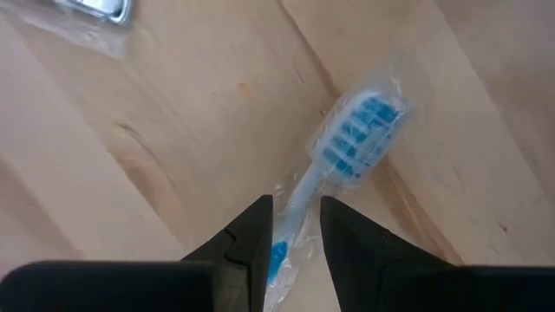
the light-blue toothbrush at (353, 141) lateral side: right
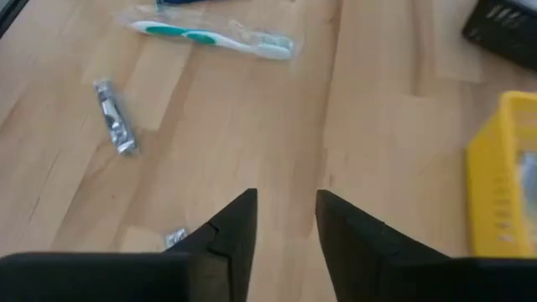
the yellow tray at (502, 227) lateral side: right
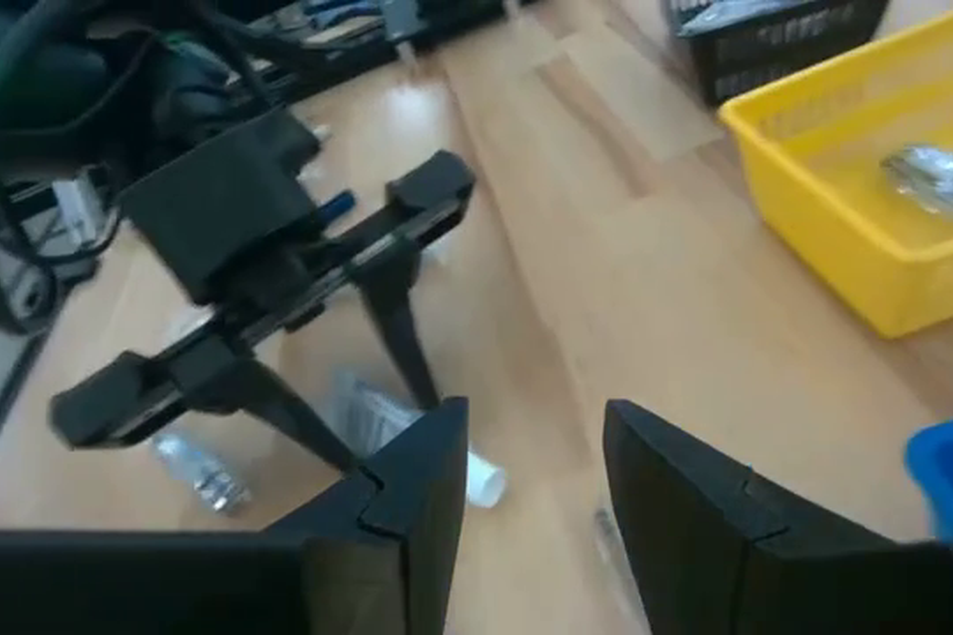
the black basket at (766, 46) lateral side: right
